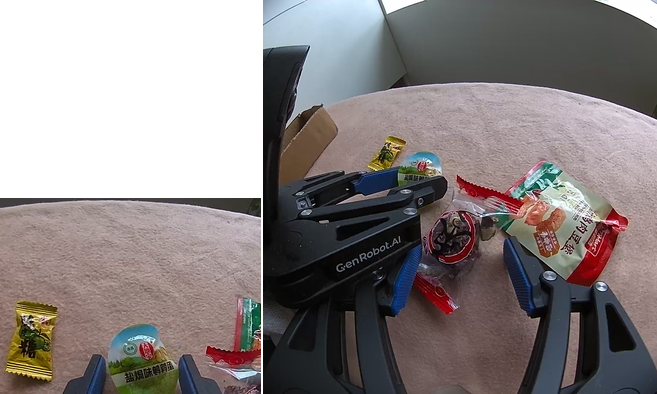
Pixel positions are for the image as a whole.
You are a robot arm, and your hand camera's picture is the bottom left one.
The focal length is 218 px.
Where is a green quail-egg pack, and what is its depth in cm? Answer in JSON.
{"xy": [145, 373], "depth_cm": 10.5}
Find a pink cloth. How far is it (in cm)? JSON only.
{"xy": [146, 252], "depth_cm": 18.6}
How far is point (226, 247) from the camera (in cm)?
21.4
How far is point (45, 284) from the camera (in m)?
0.149
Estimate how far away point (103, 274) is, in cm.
16.4
